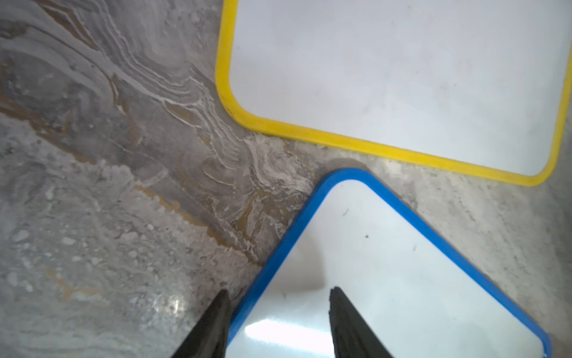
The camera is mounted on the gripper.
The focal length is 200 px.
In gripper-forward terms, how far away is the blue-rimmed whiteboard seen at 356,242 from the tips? 0.8 in.
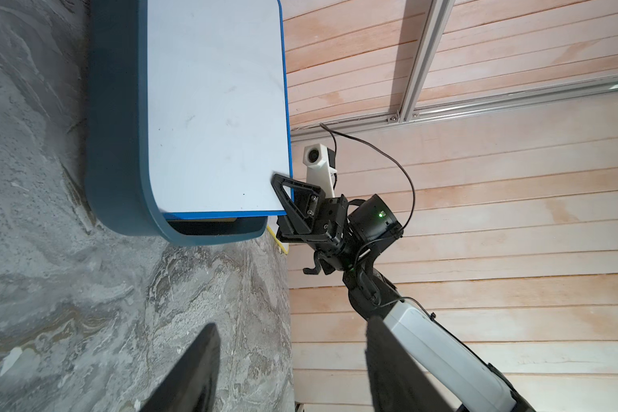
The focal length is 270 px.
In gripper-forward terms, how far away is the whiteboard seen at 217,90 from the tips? 8.0 in.
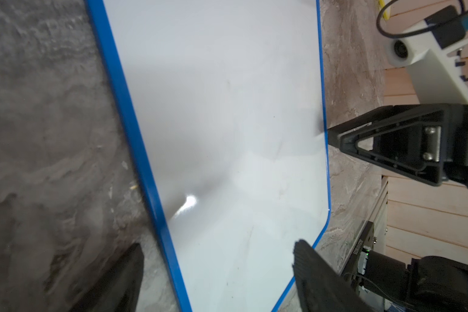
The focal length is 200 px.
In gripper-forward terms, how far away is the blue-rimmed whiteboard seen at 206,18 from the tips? 2.6 in.
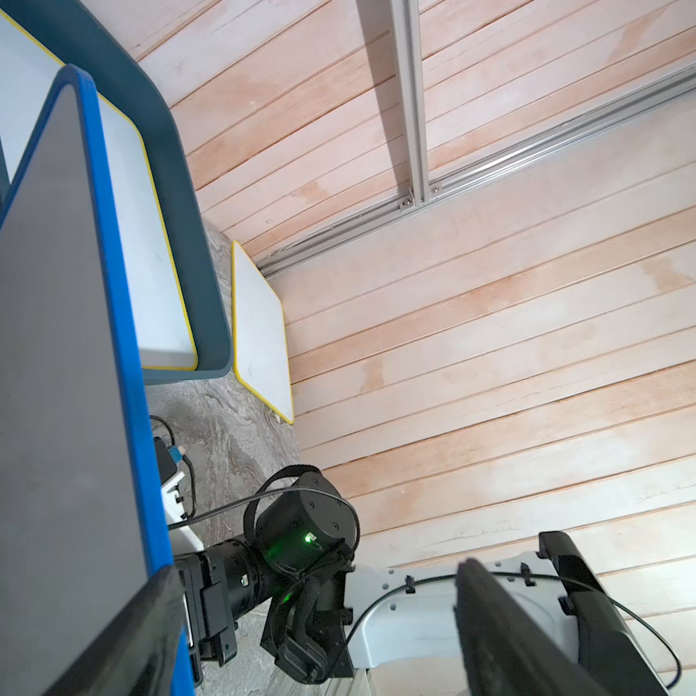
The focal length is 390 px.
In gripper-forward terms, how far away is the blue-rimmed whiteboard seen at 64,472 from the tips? 2.3 in.
